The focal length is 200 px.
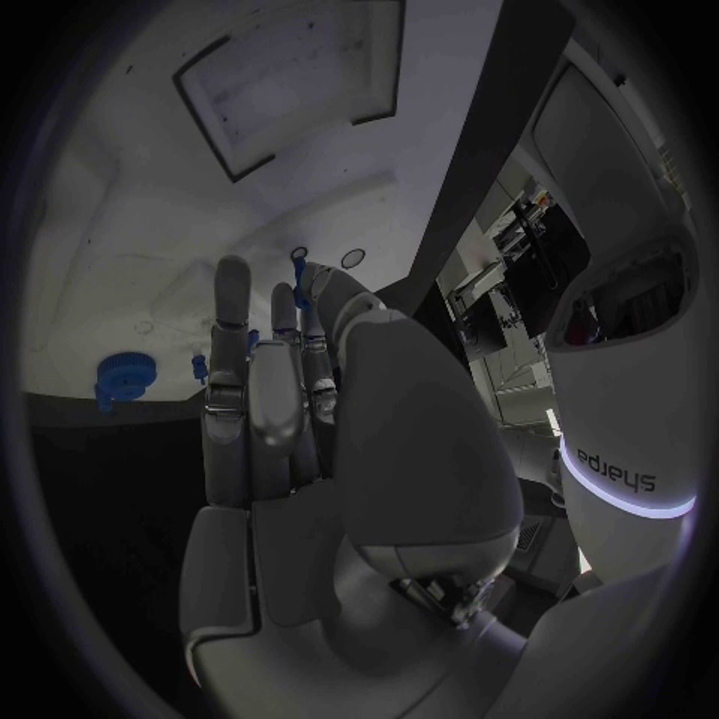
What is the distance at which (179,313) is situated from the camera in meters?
0.110

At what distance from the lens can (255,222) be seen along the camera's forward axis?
0.094 m

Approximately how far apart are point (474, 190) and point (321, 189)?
16.4 cm

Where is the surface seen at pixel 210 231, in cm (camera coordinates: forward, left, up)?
(8.2, 7.6, 5.4)

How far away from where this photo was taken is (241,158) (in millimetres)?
50

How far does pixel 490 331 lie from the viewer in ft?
4.443

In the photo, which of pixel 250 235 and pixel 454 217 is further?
pixel 454 217

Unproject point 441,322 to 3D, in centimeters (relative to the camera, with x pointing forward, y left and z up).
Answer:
(146.2, -66.7, 22.2)

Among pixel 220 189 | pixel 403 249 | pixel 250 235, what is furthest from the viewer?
pixel 403 249

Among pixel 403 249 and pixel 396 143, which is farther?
pixel 403 249

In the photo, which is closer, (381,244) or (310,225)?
(310,225)

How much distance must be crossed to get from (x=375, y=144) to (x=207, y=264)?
110mm

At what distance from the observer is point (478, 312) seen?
1.432 metres

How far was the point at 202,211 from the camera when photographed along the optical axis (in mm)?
71

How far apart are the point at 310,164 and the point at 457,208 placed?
0.169 m

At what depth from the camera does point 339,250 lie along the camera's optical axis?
0.485ft

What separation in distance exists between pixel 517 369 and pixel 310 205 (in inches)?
173.49

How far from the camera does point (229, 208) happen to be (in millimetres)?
79

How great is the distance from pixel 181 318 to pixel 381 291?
0.241 meters

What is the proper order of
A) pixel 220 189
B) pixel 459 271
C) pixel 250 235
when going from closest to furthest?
pixel 220 189 < pixel 250 235 < pixel 459 271

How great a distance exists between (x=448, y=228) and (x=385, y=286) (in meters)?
0.105

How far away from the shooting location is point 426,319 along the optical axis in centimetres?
141.1

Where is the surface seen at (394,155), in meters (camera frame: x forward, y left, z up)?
(0.095, -0.024, 0.096)
